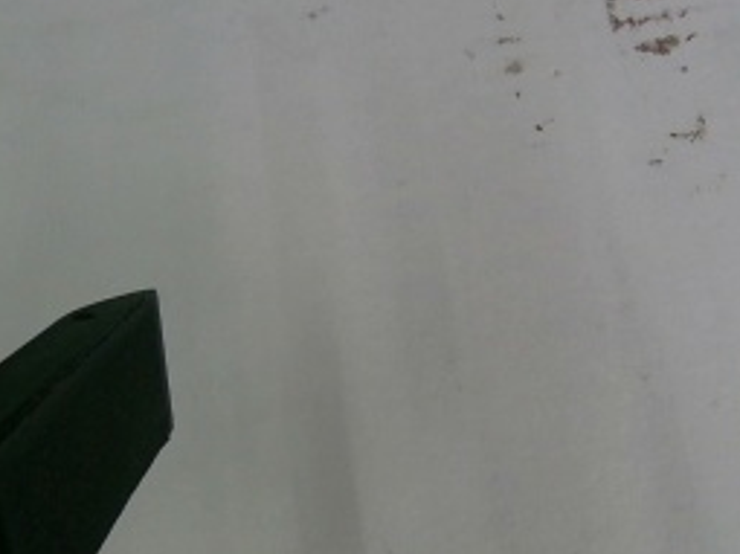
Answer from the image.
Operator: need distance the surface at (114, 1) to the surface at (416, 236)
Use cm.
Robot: Estimated: 12.3 cm.
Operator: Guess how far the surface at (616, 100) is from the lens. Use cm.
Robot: It's about 21.0 cm away.
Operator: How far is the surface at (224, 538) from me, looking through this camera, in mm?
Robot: Close to 176 mm.
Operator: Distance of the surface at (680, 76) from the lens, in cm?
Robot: The depth is 21.4 cm.
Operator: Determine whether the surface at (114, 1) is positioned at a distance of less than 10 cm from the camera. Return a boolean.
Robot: false
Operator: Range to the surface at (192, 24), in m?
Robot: 0.206 m from the camera.
